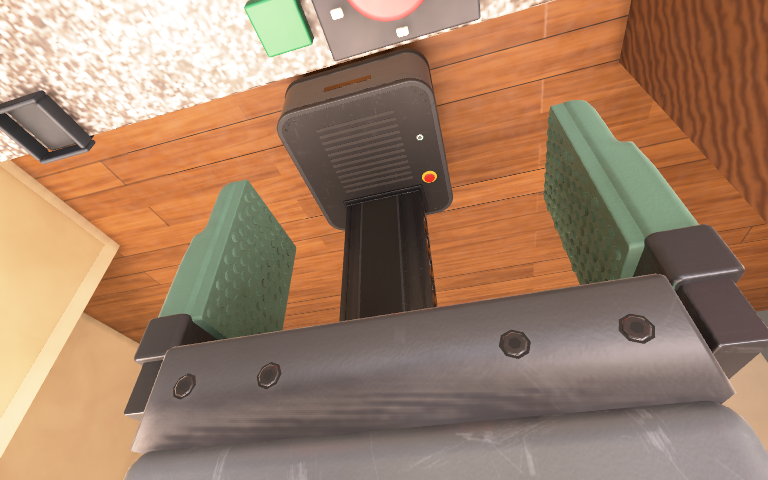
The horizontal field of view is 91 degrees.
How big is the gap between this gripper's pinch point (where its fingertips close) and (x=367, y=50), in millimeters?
183

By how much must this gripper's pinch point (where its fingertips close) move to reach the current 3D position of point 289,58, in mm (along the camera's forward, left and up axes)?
(155, 77, 119)

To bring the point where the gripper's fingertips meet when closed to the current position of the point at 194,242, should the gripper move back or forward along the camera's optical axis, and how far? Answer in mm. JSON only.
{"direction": "back", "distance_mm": 20}

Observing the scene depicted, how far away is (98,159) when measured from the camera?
1447mm

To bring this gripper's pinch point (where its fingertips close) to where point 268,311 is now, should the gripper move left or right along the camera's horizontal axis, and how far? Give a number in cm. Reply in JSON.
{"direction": "left", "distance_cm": 4.3}

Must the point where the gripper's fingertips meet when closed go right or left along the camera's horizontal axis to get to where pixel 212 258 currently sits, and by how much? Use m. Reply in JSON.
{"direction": "left", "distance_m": 0.053}

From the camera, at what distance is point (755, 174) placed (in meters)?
0.749

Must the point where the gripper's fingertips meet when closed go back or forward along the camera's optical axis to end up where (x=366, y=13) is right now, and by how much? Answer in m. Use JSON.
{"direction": "forward", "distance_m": 0.094}

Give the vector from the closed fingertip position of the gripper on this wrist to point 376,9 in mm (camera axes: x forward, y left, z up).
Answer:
(93, 10, 118)

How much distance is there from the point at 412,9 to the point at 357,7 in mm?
32

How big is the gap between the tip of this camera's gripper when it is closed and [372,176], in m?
1.094

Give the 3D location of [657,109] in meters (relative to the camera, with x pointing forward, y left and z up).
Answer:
(1.325, -0.958, 0.457)

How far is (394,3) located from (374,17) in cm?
1.4

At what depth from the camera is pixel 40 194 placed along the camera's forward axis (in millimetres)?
1523

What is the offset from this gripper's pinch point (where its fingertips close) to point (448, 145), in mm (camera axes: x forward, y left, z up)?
(1295, -237, 338)

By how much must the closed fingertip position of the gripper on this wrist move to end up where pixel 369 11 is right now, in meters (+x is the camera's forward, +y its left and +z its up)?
(0.093, 0.014, 0.117)

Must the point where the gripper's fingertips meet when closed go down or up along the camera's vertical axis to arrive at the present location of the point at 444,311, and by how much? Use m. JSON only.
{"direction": "down", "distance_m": 0.030}

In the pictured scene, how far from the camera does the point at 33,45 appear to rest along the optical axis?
275 mm

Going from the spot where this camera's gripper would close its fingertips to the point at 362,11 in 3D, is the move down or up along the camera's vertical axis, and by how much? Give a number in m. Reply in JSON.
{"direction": "up", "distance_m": 0.117}
